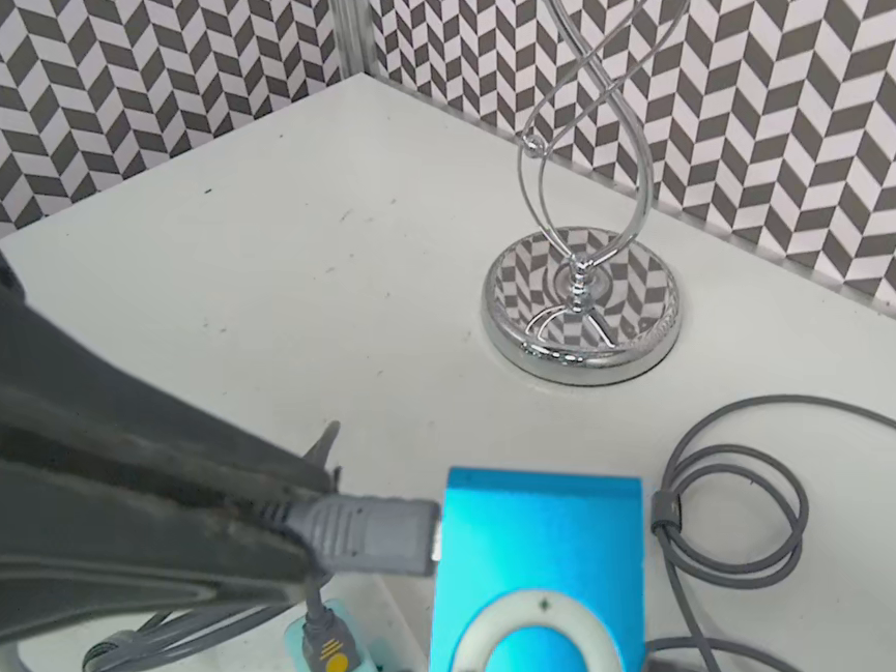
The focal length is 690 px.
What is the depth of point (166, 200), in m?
0.614
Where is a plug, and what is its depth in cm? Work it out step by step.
Pixel: (369, 529)
Edge pixels: (294, 533), (438, 537)
Size in pixels = sqrt((438 - 294)**2 + (537 - 533)**2) = 144 px
Physical size ~ 2.3 cm
Distance = focal length * physical size / size in pixels = 690 * 2.3 / 144 = 11.0 cm
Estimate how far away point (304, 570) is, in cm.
10.6
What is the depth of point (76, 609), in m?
0.104
